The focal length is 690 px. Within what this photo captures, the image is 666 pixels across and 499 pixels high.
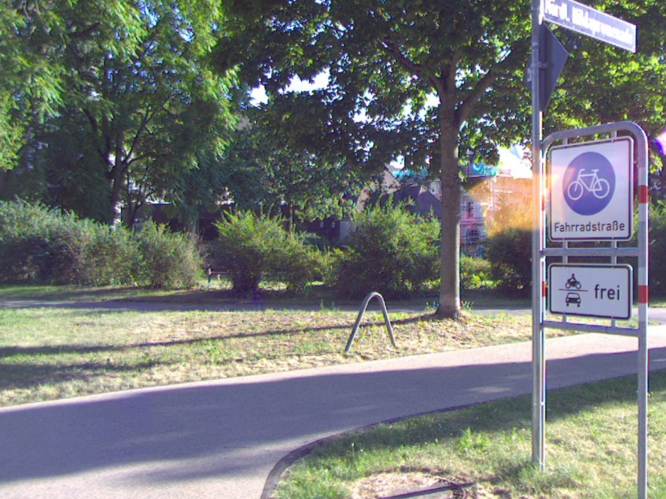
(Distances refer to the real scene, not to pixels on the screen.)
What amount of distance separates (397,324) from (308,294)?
6.50 m

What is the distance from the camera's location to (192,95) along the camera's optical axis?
31.4 m

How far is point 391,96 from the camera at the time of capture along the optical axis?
12.0 m

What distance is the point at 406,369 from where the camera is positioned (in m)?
7.48

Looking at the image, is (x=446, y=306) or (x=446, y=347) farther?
(x=446, y=306)

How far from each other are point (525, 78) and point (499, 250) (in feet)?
45.6

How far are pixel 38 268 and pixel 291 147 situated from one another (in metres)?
12.3

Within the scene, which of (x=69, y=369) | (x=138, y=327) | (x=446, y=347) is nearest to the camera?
(x=69, y=369)

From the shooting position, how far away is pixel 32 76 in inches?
835

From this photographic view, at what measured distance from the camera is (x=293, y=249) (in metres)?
17.8

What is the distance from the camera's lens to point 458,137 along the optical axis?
1413 centimetres

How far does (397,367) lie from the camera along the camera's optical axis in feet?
24.8

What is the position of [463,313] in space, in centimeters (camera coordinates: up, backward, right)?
(-106, -1175, 226)

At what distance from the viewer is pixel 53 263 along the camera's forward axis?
21.1 metres

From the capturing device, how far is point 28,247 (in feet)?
73.0

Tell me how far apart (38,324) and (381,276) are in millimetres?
8375

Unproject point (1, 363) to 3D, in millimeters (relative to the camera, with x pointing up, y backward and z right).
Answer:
(-1200, -7663, -3614)

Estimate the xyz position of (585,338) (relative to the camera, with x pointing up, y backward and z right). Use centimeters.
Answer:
(-124, -975, 366)

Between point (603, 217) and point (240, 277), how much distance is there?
14417 millimetres

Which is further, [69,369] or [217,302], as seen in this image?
[217,302]

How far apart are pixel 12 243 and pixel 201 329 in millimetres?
13752

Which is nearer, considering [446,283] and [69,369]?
[69,369]

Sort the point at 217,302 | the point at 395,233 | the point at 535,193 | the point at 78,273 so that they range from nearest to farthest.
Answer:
1. the point at 535,193
2. the point at 217,302
3. the point at 395,233
4. the point at 78,273
